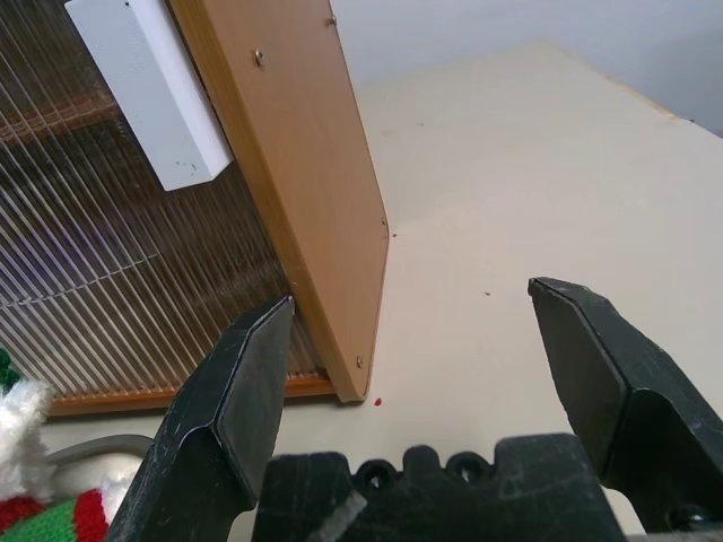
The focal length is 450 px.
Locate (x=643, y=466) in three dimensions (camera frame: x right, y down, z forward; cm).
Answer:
(4.4, 3.0, 6.8)

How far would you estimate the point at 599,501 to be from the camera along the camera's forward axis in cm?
5.4

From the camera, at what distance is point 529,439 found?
0.061 m

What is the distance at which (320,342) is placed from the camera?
178 millimetres

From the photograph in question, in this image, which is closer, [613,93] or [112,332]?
[112,332]

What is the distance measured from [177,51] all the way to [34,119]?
64 mm

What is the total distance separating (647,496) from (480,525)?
0.032 m

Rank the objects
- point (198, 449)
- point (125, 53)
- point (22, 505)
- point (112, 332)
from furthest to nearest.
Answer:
point (112, 332)
point (22, 505)
point (125, 53)
point (198, 449)

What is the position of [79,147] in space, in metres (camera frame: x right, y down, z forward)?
(-0.096, -0.043, 0.152)

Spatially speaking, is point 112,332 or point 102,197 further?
point 112,332

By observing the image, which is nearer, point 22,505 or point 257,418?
point 257,418

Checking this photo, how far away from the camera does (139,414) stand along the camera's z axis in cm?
23.3

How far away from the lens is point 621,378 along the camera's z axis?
0.066 m

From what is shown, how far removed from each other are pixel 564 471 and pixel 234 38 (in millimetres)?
133

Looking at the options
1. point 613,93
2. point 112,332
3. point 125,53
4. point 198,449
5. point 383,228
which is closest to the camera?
point 198,449

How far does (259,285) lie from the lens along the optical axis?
178 mm

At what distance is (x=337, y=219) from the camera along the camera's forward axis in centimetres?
20.5

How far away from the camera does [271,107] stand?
0.473ft

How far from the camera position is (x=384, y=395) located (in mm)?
196

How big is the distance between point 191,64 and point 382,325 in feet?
0.513

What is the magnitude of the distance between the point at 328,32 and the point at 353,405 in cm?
19.0

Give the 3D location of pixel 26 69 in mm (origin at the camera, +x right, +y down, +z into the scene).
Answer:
(-107, -66, 142)

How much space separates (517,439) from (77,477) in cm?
18.1
